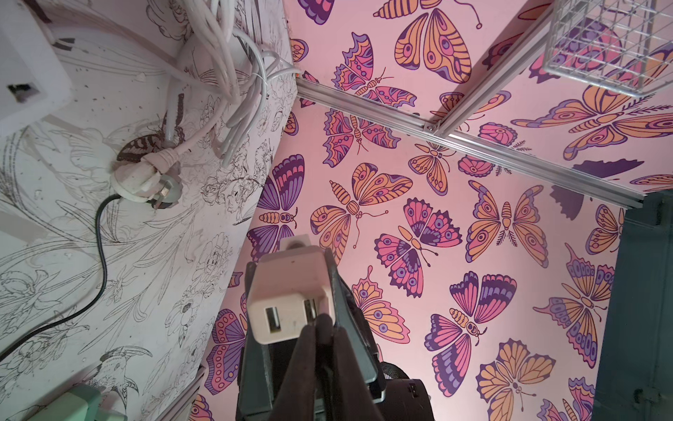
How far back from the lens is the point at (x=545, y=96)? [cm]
45.7 cm.
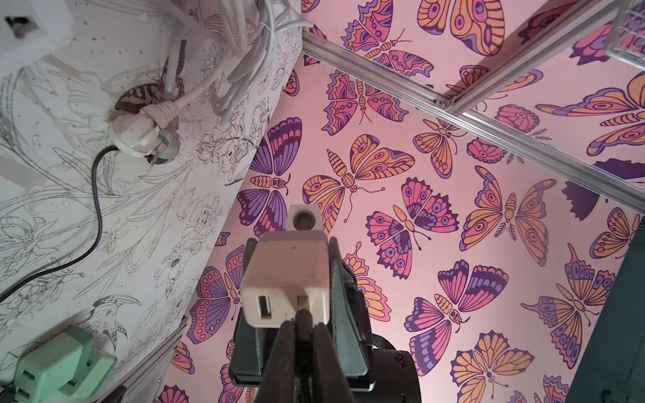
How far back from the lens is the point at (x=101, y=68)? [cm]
15.8 cm.
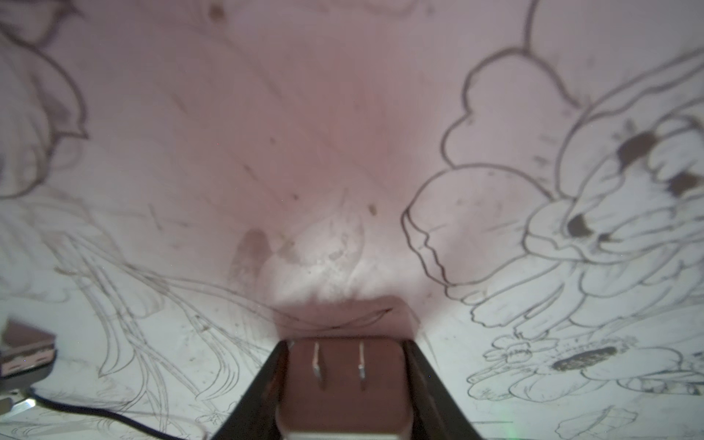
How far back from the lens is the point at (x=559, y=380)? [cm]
11.3 cm.
